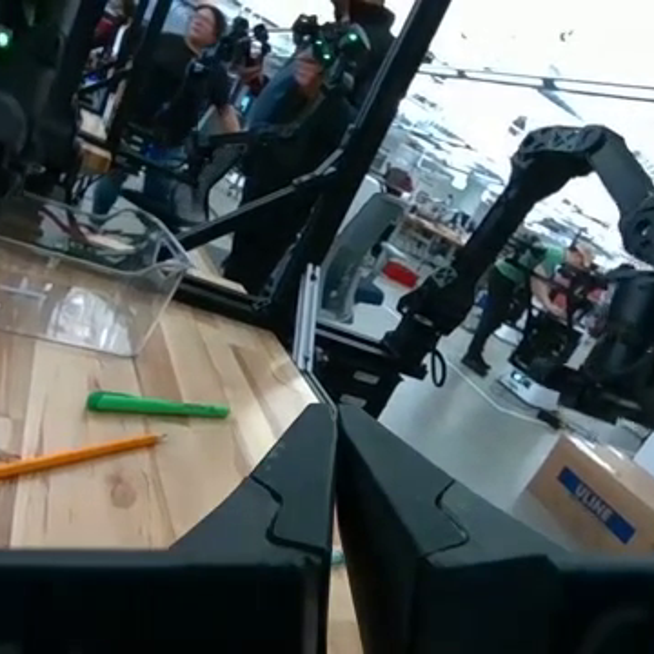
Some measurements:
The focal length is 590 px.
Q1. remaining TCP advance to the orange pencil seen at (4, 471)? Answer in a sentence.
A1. For the fingertips to be even with the orange pencil seen at (4, 471), the arm must advance 8.0 in.

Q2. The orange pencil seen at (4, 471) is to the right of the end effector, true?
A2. No

